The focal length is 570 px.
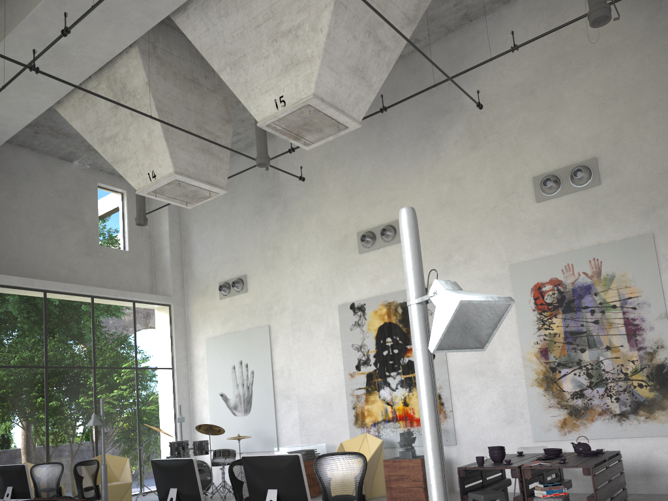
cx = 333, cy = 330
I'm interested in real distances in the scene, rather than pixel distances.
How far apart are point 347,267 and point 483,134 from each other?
3715 millimetres

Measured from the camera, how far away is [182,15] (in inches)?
349

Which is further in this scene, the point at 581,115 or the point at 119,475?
the point at 119,475

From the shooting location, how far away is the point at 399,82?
11.6 m

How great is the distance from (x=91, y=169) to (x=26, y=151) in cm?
167

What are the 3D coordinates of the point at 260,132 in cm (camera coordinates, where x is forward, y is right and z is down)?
(916, -117, -317)

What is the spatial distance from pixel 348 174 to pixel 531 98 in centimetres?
395

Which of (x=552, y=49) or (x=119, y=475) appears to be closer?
(x=552, y=49)

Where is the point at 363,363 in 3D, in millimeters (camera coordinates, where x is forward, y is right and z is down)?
(11693, 592, 670)

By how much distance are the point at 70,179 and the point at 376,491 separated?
10975 mm

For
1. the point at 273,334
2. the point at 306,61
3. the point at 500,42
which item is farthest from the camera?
the point at 273,334

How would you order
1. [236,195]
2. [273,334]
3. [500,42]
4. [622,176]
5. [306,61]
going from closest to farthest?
[306,61]
[622,176]
[500,42]
[273,334]
[236,195]

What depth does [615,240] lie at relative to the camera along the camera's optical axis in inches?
353

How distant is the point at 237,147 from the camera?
1478cm

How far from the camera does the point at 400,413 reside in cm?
1108

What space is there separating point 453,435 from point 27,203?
441 inches

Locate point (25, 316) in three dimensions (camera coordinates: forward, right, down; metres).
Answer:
(30.06, -16.20, -0.71)

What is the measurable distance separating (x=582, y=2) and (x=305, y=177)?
20.4 feet

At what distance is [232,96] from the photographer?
11.1 meters

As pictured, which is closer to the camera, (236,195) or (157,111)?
(157,111)

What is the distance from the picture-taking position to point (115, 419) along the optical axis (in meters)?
33.2

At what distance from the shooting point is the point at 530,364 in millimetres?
9638

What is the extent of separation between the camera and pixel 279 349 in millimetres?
13750
